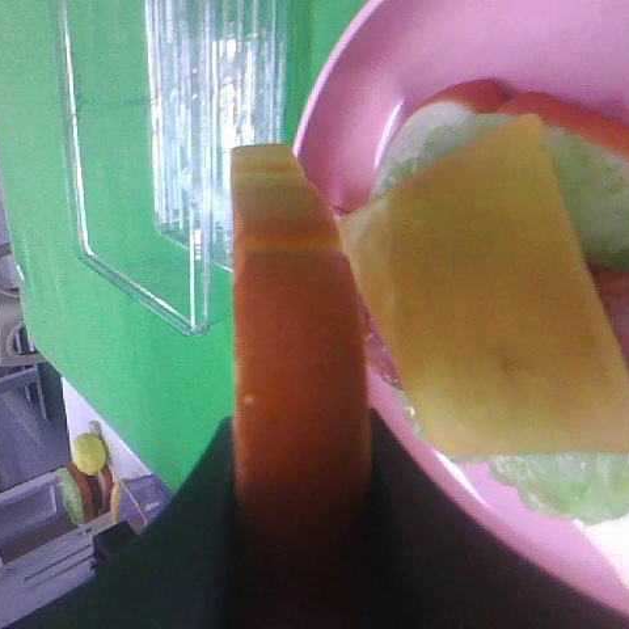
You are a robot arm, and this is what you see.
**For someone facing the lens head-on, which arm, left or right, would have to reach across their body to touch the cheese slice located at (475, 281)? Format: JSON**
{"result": "right"}

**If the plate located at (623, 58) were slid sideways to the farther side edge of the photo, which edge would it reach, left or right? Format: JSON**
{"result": "left"}

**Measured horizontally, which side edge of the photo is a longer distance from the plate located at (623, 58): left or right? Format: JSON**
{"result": "left"}

